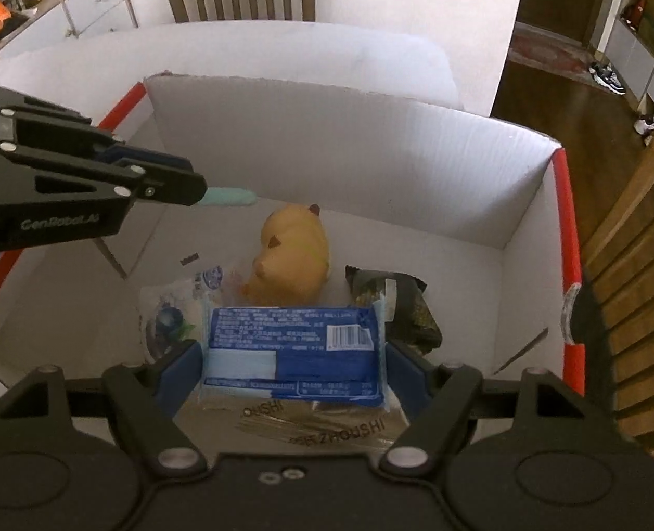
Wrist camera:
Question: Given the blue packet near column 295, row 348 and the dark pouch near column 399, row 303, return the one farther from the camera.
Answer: The dark pouch, I'd say.

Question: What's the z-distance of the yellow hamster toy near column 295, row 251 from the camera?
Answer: 0.22 m or so.

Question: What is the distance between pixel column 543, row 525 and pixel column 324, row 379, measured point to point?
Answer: They're about 0.10 m apart.

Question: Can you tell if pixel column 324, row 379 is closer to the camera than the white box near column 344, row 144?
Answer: Yes.

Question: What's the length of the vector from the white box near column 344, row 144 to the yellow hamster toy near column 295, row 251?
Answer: Estimated: 0.08 m.

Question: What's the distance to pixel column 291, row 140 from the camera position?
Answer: Roughly 0.25 m from the viewpoint.

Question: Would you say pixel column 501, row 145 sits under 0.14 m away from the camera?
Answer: No.

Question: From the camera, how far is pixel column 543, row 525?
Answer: 0.04 m.

